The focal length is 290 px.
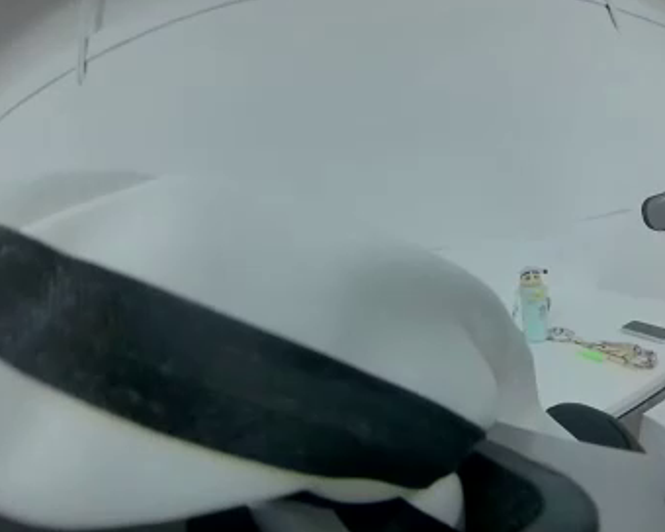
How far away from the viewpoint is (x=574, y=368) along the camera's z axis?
541 mm

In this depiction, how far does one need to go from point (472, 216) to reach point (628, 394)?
28.43 inches

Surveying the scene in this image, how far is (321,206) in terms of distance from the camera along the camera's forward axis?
0.965 m

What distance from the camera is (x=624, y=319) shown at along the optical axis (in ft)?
2.082

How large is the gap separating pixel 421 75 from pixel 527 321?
905 millimetres

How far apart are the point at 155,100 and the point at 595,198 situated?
1760 millimetres

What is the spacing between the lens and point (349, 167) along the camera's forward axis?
95.0 cm

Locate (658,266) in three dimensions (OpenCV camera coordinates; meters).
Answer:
(1.547, -0.001, 0.906)

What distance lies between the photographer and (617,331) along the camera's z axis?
1.958 feet

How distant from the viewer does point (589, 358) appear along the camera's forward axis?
54.5cm

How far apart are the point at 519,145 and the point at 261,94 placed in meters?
0.945

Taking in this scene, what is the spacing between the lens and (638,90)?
832 millimetres

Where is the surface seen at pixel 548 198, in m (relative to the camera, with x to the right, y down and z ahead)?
(0.812, -0.266, 0.924)

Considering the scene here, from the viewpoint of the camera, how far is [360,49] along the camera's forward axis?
91.0 cm

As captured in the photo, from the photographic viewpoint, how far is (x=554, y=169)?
2.991 feet

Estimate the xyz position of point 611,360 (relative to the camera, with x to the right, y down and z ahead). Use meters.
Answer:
(0.663, 0.235, 0.502)

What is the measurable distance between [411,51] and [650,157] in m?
1.238

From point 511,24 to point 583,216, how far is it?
0.859m
